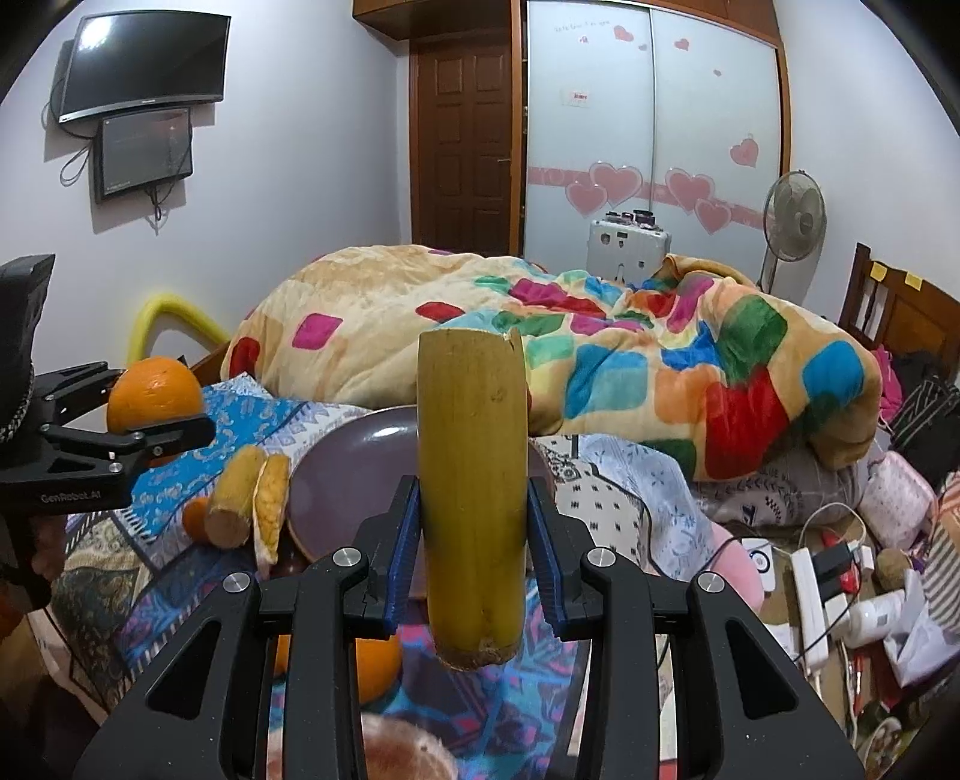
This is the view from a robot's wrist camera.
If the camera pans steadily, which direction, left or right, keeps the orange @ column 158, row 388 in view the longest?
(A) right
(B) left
B
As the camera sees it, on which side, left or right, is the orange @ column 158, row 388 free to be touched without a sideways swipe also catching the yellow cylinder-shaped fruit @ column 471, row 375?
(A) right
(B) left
B
